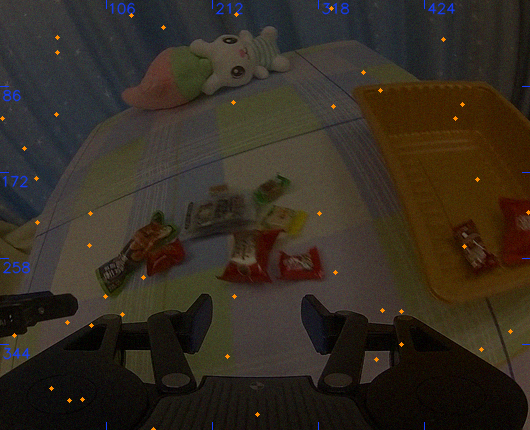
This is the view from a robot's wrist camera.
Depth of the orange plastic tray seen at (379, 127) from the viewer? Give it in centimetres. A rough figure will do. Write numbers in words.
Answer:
twenty-four centimetres
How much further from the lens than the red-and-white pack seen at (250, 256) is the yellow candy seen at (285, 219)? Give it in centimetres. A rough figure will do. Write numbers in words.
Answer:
four centimetres
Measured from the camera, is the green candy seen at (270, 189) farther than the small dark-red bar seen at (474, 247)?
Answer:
yes
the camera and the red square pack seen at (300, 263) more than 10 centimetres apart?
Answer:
yes
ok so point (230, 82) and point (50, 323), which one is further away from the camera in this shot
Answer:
point (230, 82)
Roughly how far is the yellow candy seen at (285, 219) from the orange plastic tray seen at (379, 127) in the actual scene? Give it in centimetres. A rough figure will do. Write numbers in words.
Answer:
thirteen centimetres
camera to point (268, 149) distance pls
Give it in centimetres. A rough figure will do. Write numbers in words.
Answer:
thirty-seven centimetres
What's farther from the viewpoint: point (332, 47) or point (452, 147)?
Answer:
point (332, 47)
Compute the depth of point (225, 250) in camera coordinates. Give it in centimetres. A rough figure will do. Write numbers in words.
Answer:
twenty-eight centimetres
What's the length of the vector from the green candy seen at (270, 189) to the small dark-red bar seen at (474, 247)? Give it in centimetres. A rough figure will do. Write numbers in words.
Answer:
twenty-one centimetres
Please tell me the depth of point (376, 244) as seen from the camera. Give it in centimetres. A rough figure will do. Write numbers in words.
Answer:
twenty-four centimetres
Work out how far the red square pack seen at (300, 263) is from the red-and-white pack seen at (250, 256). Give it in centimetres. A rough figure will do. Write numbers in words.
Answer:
four centimetres
